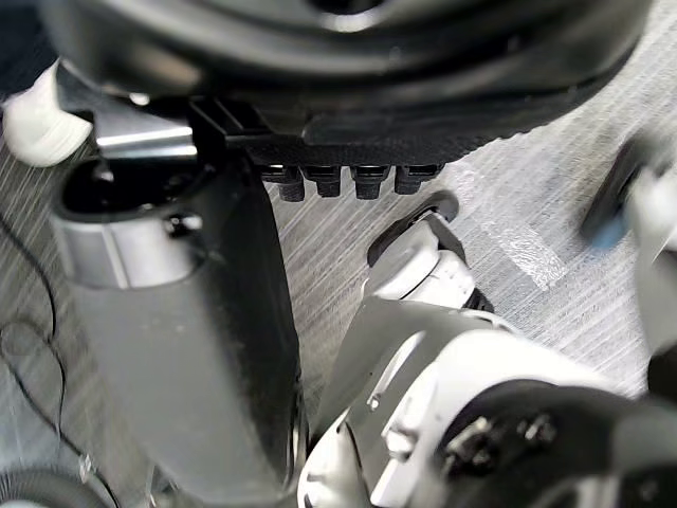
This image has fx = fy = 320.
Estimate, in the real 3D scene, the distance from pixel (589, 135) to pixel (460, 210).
226 millimetres
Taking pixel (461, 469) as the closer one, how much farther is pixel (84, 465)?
763 millimetres
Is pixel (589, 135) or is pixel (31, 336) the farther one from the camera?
pixel (31, 336)
